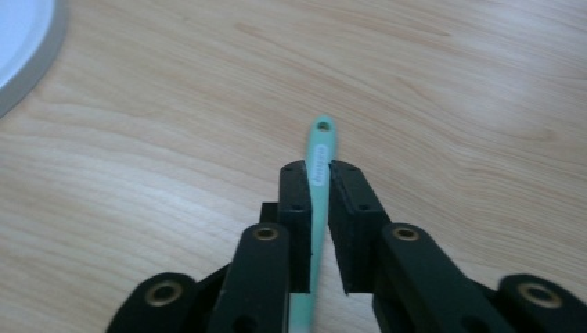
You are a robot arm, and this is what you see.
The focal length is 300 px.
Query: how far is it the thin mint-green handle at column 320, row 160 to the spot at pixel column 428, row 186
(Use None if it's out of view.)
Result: 6.1 cm.
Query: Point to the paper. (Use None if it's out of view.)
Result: None
